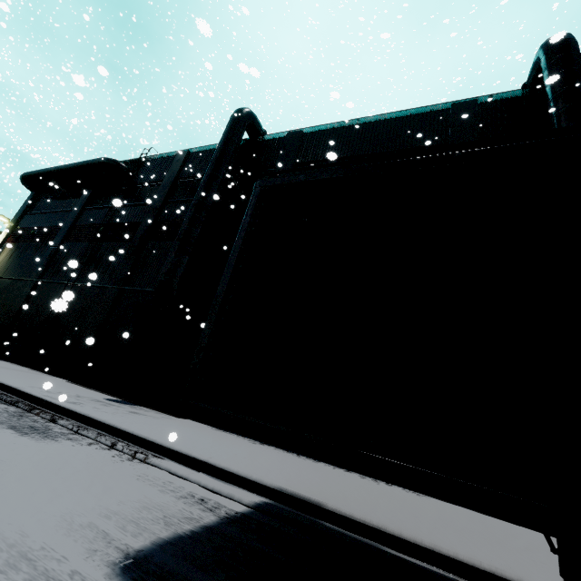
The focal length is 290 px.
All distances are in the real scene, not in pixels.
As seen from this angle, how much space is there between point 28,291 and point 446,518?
77.4 feet

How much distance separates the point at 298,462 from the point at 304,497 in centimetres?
332

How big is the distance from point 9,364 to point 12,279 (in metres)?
8.99

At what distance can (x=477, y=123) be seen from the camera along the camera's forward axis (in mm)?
11789

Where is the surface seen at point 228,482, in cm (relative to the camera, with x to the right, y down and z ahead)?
(-104, 321, 485)

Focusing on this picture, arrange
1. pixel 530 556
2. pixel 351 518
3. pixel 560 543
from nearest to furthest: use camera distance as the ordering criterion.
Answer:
pixel 560 543 < pixel 351 518 < pixel 530 556

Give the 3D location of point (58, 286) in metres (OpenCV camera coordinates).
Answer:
(-14.15, -0.25, 17.72)

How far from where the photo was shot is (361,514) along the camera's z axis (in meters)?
4.14

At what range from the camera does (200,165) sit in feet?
59.1

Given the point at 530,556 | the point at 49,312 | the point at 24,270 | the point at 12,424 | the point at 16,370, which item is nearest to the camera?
the point at 530,556

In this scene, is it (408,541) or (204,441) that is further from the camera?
(204,441)

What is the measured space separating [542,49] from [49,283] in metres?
26.8

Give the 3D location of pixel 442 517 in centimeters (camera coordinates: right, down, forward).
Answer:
(282, 422, 539)

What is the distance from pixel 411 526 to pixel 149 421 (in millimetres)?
6629

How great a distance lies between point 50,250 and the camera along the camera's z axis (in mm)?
19594

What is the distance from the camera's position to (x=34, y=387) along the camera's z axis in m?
8.83

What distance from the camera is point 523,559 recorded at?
4.14 m

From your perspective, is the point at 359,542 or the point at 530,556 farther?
the point at 530,556

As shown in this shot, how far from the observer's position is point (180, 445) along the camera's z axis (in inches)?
225

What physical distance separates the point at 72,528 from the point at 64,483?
113 cm

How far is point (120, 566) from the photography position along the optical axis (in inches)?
89.8

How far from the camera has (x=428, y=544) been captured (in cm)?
369

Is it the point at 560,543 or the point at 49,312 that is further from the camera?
the point at 49,312
